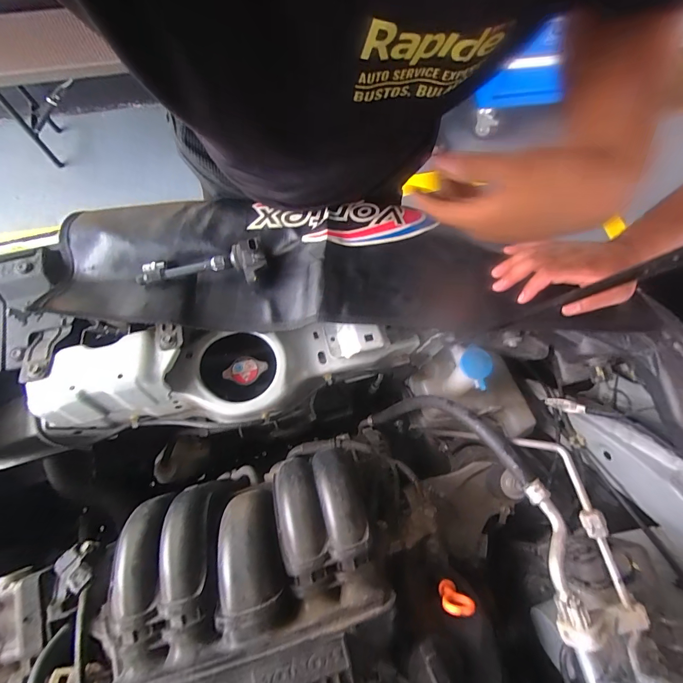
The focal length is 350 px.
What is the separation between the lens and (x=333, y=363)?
521 mm

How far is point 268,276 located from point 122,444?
0.396m

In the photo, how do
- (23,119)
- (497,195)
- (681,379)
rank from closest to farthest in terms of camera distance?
(497,195) < (681,379) < (23,119)

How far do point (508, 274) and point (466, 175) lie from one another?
213 mm

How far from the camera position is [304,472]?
410 millimetres

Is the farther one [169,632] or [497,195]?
[169,632]

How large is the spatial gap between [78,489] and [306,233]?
533 millimetres

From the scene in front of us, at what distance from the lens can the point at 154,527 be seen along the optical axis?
37.8 centimetres

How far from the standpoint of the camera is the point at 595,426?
58.9 cm

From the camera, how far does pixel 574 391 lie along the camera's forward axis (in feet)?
2.100

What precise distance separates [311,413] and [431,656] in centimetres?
36.3

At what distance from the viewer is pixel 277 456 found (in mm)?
1071

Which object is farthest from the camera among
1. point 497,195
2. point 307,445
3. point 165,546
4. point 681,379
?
point 307,445

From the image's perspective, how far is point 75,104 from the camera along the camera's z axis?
4.883 feet

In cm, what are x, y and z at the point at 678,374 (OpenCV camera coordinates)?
(40.4, 4.0, 42.4)

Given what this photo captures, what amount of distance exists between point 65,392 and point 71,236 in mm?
224

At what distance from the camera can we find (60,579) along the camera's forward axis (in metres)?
0.381

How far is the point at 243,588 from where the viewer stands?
33.3 cm

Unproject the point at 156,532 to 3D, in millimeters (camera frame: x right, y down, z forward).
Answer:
(-197, 203, 375)

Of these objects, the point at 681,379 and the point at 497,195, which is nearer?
the point at 497,195

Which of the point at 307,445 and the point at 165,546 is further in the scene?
the point at 307,445

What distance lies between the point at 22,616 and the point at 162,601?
0.157 metres

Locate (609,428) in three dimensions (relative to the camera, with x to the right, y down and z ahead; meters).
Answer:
(0.432, 0.140, 0.570)
